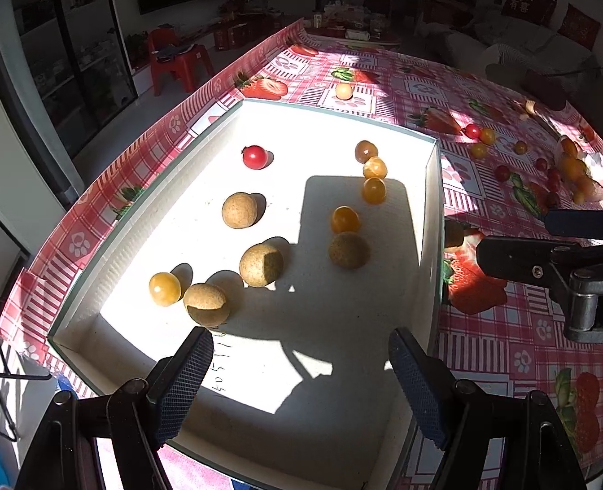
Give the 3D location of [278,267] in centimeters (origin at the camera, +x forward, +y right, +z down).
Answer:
(16.3, -1.4, 1.3)

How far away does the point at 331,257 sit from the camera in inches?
6.73

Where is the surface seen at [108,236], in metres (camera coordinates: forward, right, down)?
(0.155, -0.130, -0.007)

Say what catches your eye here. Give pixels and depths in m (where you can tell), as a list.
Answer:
- tray (430, 201)
- red cherry tomato (255, 157): 0.228 m
- yellow cherry tomato (164, 289): 0.150 m

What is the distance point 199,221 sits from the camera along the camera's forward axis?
20.4 centimetres

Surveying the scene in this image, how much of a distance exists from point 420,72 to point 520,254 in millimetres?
550

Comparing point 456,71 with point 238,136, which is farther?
point 456,71

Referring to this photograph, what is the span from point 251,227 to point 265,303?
0.062 metres

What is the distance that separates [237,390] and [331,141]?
0.770ft

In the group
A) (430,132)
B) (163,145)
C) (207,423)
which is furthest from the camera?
(430,132)

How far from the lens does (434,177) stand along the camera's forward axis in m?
0.213

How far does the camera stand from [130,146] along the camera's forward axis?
0.184m

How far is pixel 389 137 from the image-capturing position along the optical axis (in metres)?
0.246

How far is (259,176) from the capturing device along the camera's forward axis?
0.235 m

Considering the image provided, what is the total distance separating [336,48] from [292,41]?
117 millimetres

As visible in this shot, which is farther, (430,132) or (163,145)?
(430,132)

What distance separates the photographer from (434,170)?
0.217 meters

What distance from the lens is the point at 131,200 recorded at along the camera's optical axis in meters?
0.201
